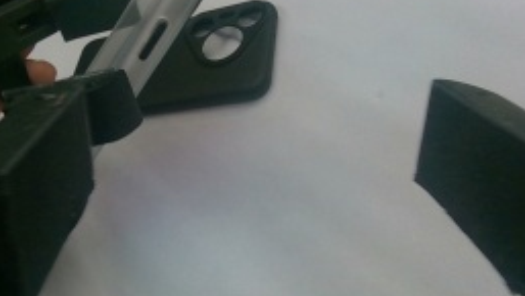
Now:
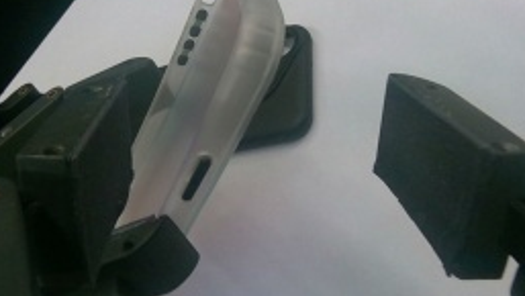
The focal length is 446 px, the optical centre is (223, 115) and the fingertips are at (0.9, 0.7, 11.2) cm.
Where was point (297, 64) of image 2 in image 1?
[261, 35]
